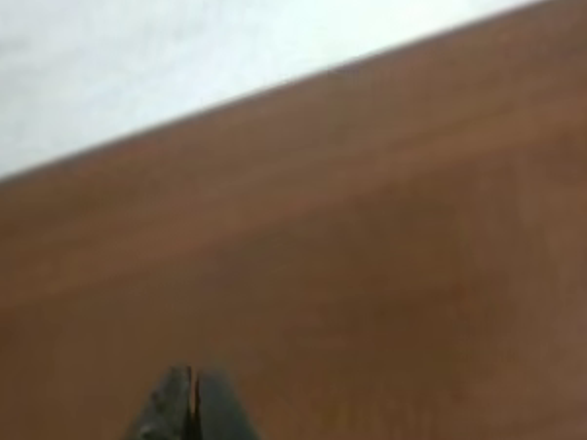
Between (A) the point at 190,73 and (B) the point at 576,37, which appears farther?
(B) the point at 576,37

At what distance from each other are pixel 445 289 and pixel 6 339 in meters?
0.400

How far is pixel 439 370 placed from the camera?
1.760 feet

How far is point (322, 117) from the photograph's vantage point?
0.653 m

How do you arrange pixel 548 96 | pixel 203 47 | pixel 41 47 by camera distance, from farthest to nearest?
pixel 548 96 > pixel 203 47 > pixel 41 47

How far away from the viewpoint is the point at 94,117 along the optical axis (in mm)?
622

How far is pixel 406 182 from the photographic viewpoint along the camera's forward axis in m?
0.614

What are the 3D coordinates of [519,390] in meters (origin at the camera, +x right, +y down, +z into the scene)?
(0.171, 0.130, 0.526)

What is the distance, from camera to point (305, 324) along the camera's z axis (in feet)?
1.840

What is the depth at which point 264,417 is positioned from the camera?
52.9 centimetres

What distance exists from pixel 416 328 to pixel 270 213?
0.167 meters

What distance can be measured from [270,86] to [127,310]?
0.276 meters

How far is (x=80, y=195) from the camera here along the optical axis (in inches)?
25.09

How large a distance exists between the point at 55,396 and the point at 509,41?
1.850 ft

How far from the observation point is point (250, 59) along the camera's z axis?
0.623m

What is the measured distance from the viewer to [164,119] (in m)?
0.662

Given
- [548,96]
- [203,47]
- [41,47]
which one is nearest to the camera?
[41,47]

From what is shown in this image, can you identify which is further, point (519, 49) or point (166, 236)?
point (519, 49)

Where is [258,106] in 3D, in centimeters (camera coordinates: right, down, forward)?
(-3.9, -12.1, 66.7)

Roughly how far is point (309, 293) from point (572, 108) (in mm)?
309

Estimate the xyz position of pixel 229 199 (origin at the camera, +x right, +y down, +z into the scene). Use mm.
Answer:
(-65, -21, 621)

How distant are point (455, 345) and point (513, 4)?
37.1cm

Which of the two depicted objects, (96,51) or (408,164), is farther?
(408,164)
